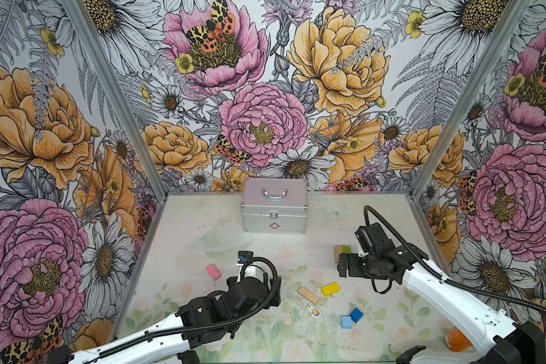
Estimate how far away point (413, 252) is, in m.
0.569
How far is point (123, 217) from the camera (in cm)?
95.7
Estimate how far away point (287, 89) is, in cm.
91.7
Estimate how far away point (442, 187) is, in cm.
109.5
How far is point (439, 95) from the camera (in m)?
0.932
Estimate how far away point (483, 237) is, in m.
0.873
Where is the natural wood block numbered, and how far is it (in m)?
(310, 296), 0.913 m
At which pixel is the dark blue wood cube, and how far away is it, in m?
(356, 314), 0.860 m
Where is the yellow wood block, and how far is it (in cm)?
(332, 288), 93.6 cm
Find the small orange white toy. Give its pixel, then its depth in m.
(315, 312), 0.870 m
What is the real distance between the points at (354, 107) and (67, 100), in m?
0.883
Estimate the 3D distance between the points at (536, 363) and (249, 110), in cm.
97.8
